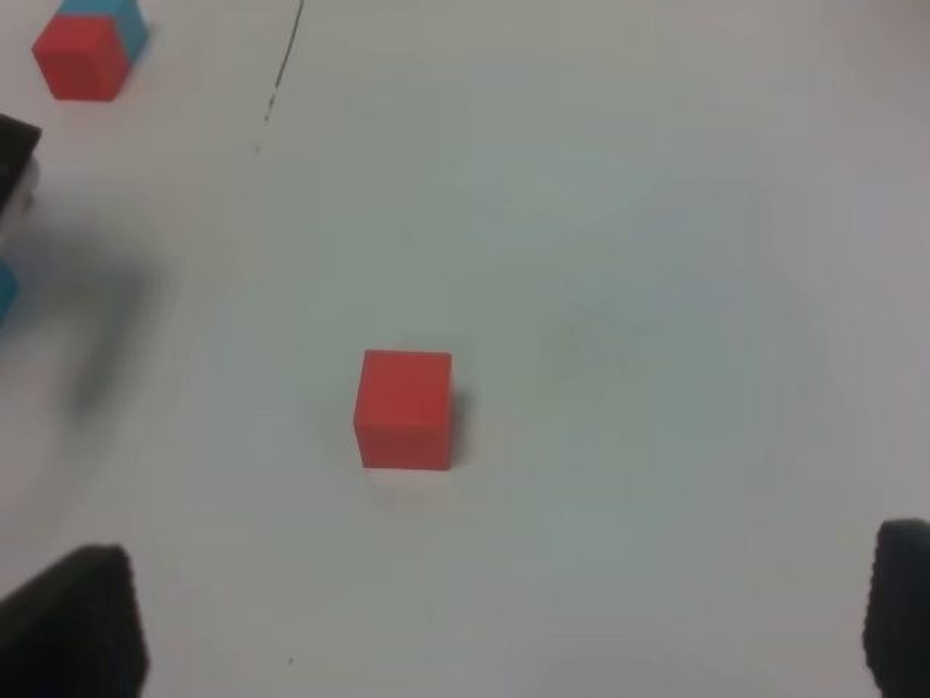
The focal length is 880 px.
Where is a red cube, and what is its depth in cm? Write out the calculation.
Location: (403, 409)
Endpoints: (401, 468), (406, 350)
Size in pixels = √((406 - 401)² + (468 - 350)²) = 118 px
Actual size ≈ 5.4 cm
Depth = focal length × actual size / size in pixels = 880 × 5.4 / 118 = 40.3 cm
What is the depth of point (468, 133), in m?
0.569
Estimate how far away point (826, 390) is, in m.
0.440
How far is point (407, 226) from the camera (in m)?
0.514
